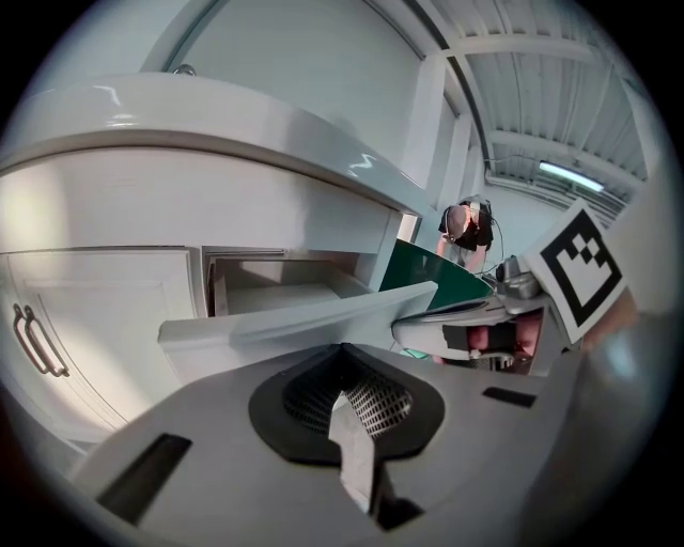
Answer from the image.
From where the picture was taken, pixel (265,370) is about 7.5 cm away.
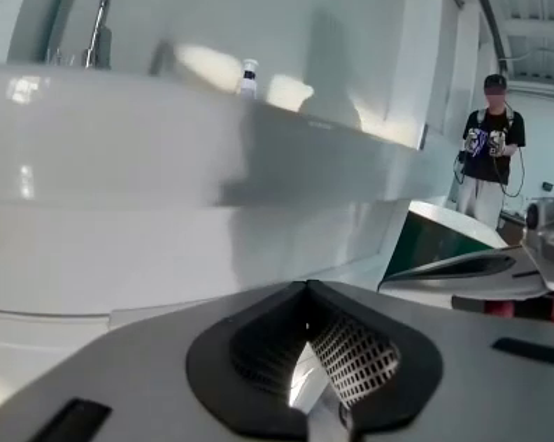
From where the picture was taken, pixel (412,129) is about 99.5 cm away.
